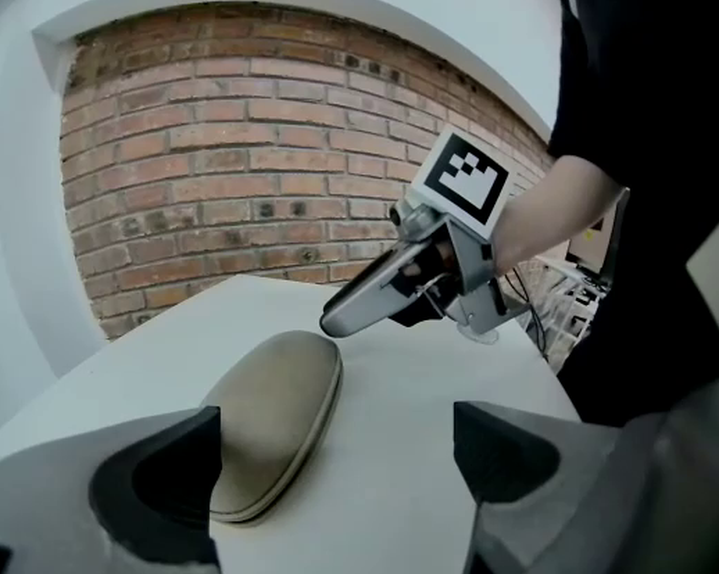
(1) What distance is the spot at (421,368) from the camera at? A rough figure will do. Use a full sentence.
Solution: The distance between the camera and the spot at (421,368) comes out to 22 centimetres.
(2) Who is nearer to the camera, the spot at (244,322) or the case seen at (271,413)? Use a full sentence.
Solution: Of the spot at (244,322) and the case seen at (271,413), the camera is closer to the case seen at (271,413).
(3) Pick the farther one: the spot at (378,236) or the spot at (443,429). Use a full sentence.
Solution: Between the spot at (378,236) and the spot at (443,429), the object deeper in the scene is the spot at (378,236).
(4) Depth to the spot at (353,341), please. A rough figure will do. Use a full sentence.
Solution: The estimated depth of the spot at (353,341) from the camera is 26 centimetres.
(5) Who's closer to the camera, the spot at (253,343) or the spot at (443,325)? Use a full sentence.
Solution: Looking at the spot at (253,343) and the spot at (443,325), what sits nearer the lens is the spot at (253,343).
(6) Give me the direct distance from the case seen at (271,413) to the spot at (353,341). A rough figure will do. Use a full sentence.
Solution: The Euclidean distance from the case seen at (271,413) to the spot at (353,341) measures 17 centimetres.
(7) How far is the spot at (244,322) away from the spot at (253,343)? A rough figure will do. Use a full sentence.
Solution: The distance separating the spot at (244,322) and the spot at (253,343) is roughly 6 centimetres.
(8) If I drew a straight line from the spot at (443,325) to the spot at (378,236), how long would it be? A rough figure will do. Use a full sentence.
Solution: The actual distance between the spot at (443,325) and the spot at (378,236) is close to 38 centimetres.
